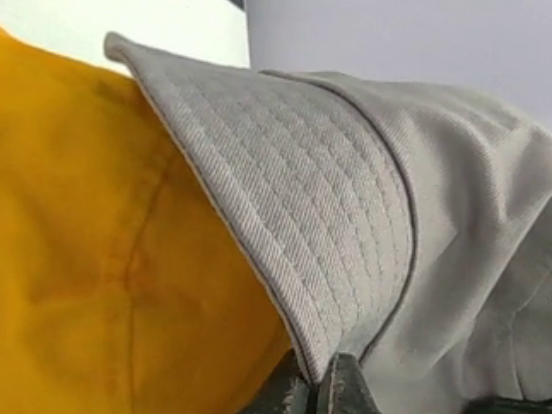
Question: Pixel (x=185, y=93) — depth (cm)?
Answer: About 14.7 centimeters.

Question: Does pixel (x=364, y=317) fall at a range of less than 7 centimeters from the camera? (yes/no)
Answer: no

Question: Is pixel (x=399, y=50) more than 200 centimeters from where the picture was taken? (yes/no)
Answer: no

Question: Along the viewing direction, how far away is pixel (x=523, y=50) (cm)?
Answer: About 90.9 centimeters from the camera.

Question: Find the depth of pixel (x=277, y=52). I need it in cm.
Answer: Somewhere near 101.2 centimeters.

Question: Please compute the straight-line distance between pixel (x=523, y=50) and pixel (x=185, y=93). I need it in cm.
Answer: I'd say 86.1 centimeters.

